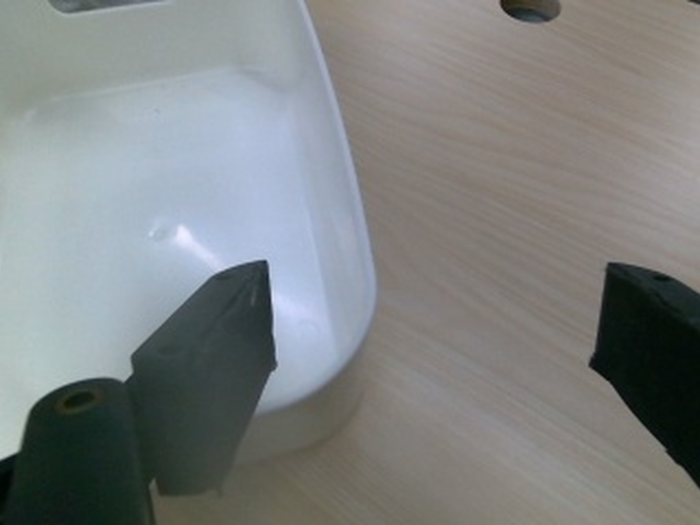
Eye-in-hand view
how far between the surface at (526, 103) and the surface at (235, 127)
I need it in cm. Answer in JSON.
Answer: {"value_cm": 19.5}
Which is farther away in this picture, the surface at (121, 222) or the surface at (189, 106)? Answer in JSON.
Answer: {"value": "surface at (189, 106)"}
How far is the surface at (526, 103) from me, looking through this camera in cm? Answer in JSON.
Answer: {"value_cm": 31.3}
